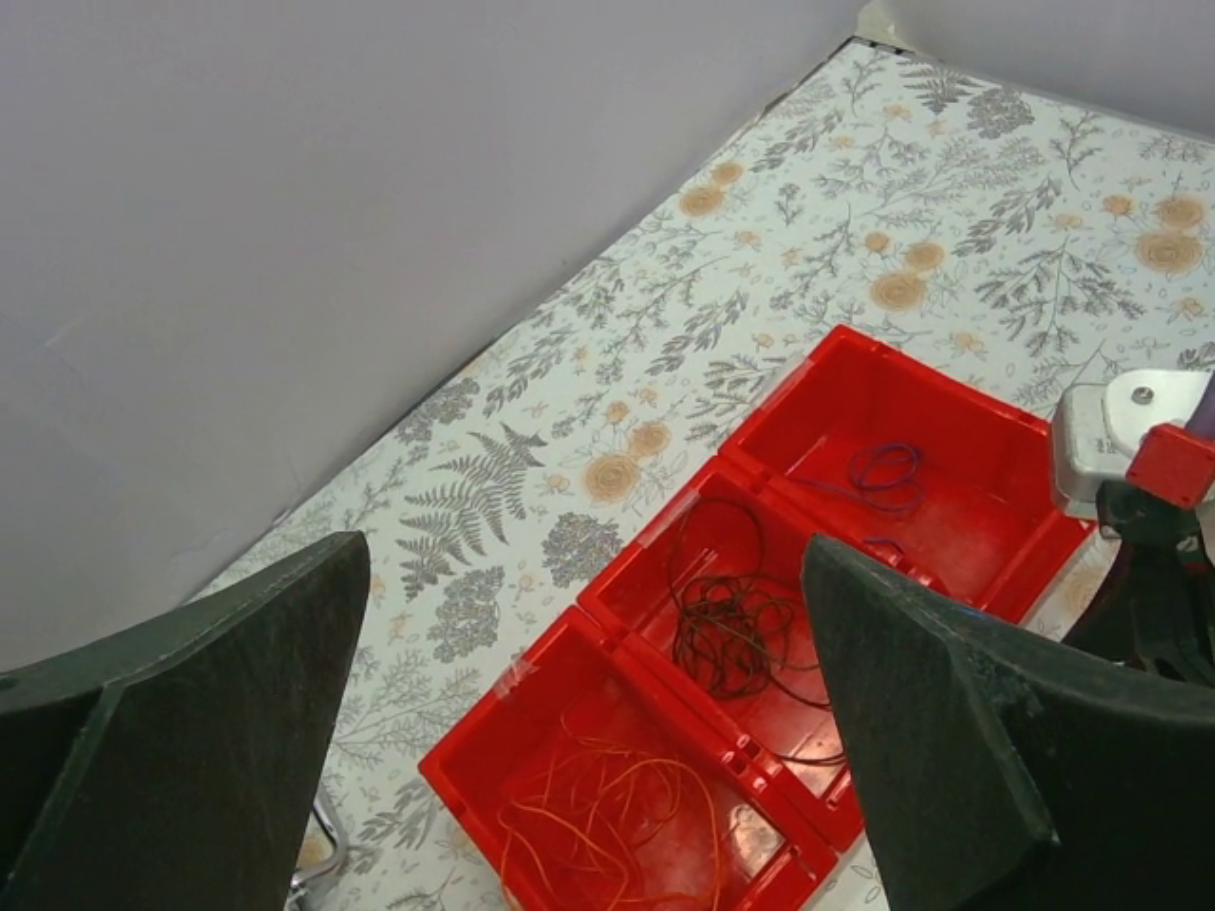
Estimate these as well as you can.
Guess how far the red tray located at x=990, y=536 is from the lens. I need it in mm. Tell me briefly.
From the lens, the red tray located at x=990, y=536 is about 450 millimetres away.
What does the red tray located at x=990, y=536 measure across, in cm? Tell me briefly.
To fit around the red tray located at x=990, y=536, the fingers should spread 10.8 centimetres.
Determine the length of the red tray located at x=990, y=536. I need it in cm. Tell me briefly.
The actual length of the red tray located at x=990, y=536 is close to 18.4 centimetres.
